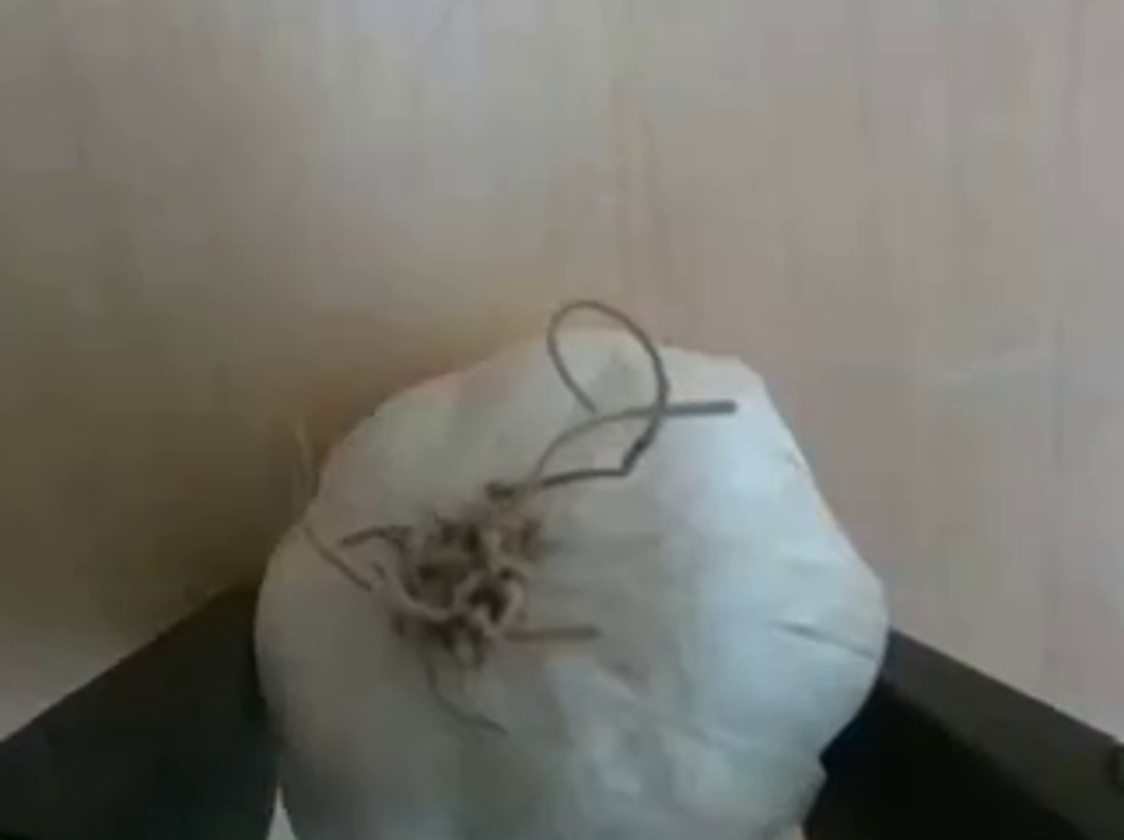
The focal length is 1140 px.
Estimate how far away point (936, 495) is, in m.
0.14
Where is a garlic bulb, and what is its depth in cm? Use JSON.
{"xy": [576, 621], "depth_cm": 8.2}
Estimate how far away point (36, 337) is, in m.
0.11
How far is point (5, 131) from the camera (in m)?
0.10
